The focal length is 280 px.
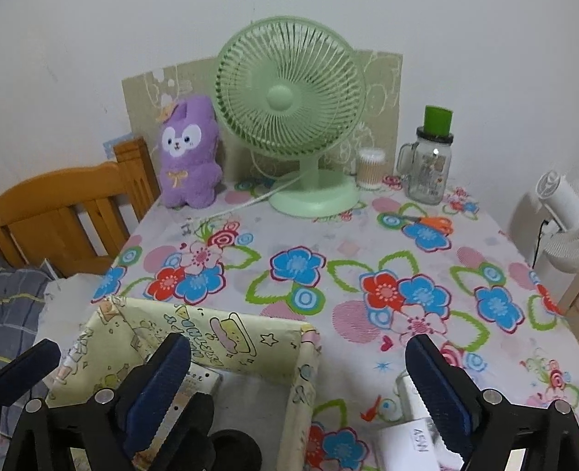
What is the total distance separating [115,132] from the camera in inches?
21.47

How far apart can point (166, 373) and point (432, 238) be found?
435 millimetres

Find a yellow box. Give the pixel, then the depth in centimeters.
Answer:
[226, 335], 21.0 centimeters

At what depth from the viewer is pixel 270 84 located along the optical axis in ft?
1.069

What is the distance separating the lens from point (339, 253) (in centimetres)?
40.3

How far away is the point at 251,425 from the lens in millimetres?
206

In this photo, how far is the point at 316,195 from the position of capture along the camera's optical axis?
19.80 inches

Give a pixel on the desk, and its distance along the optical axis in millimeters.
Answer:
(346, 261), 387 millimeters

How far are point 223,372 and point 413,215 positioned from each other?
405 mm

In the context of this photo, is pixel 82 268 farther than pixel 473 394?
Yes

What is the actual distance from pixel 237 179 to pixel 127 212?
31.8 cm

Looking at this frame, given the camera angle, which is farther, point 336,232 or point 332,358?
point 336,232

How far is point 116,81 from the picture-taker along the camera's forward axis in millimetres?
476

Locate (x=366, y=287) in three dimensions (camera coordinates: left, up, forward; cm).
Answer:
(-9.7, -6.5, 34.5)

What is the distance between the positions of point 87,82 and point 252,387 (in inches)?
27.76

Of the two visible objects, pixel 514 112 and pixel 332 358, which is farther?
pixel 514 112

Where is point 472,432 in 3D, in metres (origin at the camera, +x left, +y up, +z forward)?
(-0.050, -0.053, 0.051)

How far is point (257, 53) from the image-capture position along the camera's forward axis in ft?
1.029

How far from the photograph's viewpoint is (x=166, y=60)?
18.31 inches
